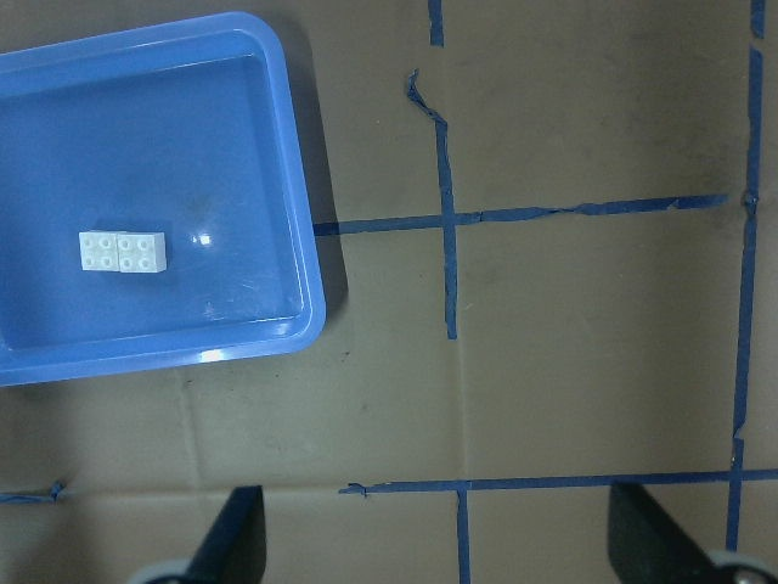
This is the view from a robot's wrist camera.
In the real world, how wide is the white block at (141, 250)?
37 millimeters.

